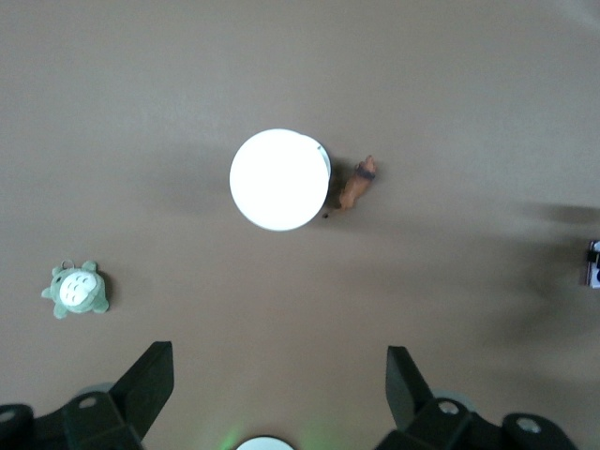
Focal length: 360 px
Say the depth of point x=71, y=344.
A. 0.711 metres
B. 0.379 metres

A. 0.711 metres

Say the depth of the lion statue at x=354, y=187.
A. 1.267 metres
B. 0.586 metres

B. 0.586 metres

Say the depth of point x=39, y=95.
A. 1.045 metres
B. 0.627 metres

B. 0.627 metres

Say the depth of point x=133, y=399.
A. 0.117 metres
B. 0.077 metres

A. 0.117 metres

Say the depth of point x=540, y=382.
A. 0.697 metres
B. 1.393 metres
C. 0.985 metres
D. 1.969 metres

A. 0.697 metres

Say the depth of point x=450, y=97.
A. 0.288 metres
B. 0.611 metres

B. 0.611 metres

